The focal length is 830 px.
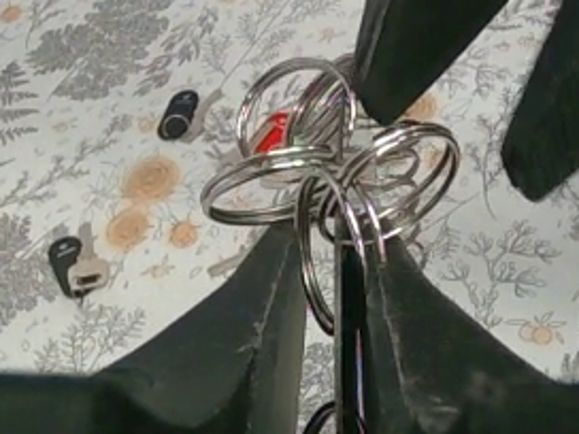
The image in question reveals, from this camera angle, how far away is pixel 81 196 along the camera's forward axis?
1.869 feet

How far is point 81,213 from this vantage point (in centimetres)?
56.0

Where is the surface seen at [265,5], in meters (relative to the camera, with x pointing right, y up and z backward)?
(-0.020, 0.172, -0.661)

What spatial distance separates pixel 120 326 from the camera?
0.504m

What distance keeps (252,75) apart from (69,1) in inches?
8.00

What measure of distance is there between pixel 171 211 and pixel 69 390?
516 millimetres

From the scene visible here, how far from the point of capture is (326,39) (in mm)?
624

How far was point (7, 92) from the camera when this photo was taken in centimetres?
64.8

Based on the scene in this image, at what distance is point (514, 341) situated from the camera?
0.454 metres

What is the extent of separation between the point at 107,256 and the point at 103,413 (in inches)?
19.92

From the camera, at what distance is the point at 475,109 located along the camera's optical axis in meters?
0.556

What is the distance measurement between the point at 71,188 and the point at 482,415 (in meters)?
0.560

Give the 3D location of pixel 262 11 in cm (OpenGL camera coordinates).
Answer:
(-2.1, 16.6, -65.6)

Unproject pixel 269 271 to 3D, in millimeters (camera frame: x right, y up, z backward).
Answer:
(-3, -7, -114)

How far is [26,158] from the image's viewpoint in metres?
0.601

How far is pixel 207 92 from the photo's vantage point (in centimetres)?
61.0
